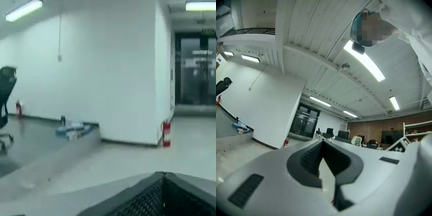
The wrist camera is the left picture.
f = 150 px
### Length of the straight line joining the surface at <40, 172> and the surface at <213, 42>? Round it.
~4.6 m.

### What is the depth value of the surface at <134, 167>? Round it.
~1.9 m.

### How far back from the lens is the surface at <119, 111>? Round it.
~2.5 m.

### What's the distance to the surface at <40, 172> from the camera position? Round it.
~1.8 m.

### From the camera, how far is the surface at <213, 42>? Round it.
~3.3 m.

### So how far away from us is the surface at <113, 143> in this picture? Round it.
~2.7 m.

### The surface at <33, 148> — depth? Round it.
~2.1 m.

### Let me know the depth of the surface at <91, 41>. Round it.
~2.5 m.

